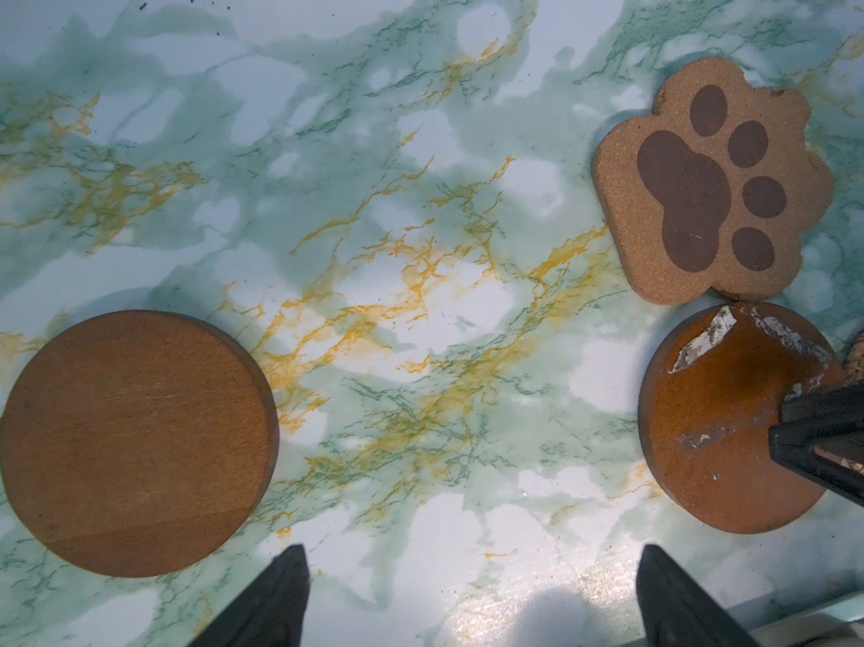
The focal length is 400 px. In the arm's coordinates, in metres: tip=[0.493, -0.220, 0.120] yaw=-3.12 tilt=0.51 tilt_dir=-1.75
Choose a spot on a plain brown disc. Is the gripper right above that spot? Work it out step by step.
Plain brown disc: pixel (136, 443)
Spot straight below the gripper: (442, 453)
Offset right in the picture ≈ -0.135 m
Offset up in the picture ≈ 0.009 m
Picture right, in the arm's axes = (cos(yaw), sin(yaw)) = (cos(-3.12), sin(-3.12)) = (-1.000, -0.022)
Picture up, in the arm's axes = (-sin(yaw), cos(yaw)) = (0.022, -1.000)
Move = offset right × picture right + offset up × picture up = -0.135 × (-1.000, -0.022) + 0.009 × (0.022, -1.000) = (0.135, -0.006) m
New position = tip + move = (0.493, -0.220) + (0.135, -0.006) = (0.628, -0.226) m
Length of the move = √(0.135² + (-0.006)²) = 0.135 m
Lined up (within 0.02 m)? 0.135 ≥ 0.02, so no
